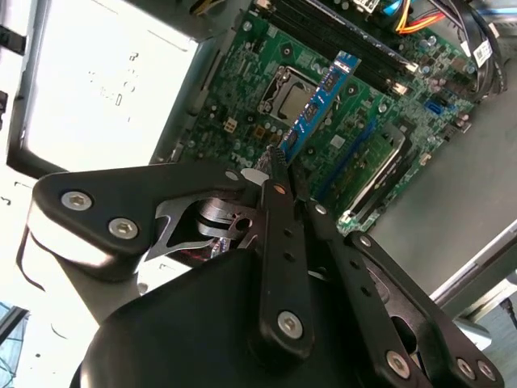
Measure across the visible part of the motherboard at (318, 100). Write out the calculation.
Actual size ≈ 24.5 cm
Edge pixels: (224, 58), (433, 152)
Size in pixels = sqrt((433 - 224)^2 + (152 - 58)^2) = 229 px
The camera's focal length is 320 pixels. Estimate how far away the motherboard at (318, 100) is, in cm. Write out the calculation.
Depth = focal length * actual size / size in pixels = 320 * 24.5 / 229 = 34.2 cm
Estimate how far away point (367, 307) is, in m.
0.081
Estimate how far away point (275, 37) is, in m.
0.299
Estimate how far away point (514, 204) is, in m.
0.246
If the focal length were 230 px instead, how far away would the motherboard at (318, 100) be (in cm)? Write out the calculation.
Depth = focal length * actual size / size in pixels = 230 * 24.5 / 229 = 24.6 cm
